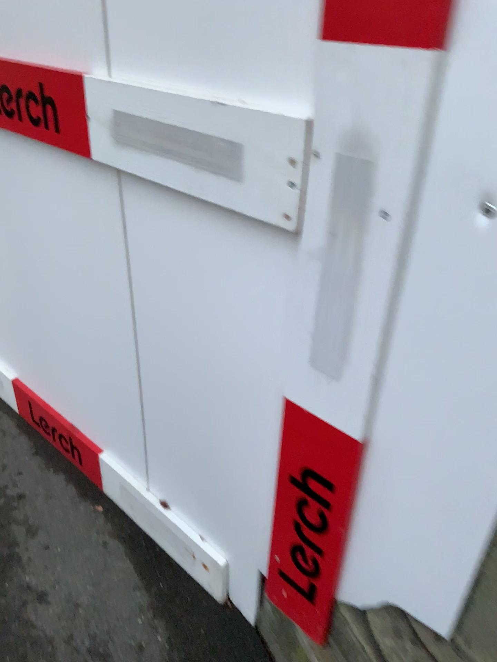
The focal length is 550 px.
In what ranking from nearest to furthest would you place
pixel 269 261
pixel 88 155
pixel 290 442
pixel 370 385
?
1. pixel 370 385
2. pixel 269 261
3. pixel 290 442
4. pixel 88 155

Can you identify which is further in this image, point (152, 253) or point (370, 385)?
point (152, 253)

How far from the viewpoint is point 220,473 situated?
1.15 m

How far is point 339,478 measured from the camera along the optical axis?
843 mm

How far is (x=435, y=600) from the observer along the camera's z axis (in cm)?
81

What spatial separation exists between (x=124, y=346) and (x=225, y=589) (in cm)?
63

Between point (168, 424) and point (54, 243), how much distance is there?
517 millimetres

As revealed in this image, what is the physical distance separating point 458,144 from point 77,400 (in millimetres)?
1286

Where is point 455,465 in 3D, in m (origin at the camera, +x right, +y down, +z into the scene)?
(0.27, 0.18, 0.70)

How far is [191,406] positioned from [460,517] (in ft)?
1.88

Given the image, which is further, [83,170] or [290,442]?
[83,170]

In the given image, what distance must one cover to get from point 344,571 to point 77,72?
0.98 metres

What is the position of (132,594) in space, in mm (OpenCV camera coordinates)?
(-281, 660, 1344)

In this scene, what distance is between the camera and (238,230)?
85cm

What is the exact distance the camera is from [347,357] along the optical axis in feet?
2.44

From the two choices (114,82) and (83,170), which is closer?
(114,82)

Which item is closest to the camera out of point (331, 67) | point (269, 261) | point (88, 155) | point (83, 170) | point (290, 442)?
point (331, 67)

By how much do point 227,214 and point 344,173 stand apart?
25 cm

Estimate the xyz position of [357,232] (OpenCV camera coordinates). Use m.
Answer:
(0.13, -0.11, 0.66)

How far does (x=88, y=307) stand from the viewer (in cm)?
132

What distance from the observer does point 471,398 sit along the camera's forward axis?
2.16ft

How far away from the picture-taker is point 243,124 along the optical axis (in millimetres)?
741

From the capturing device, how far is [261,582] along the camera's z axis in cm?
117
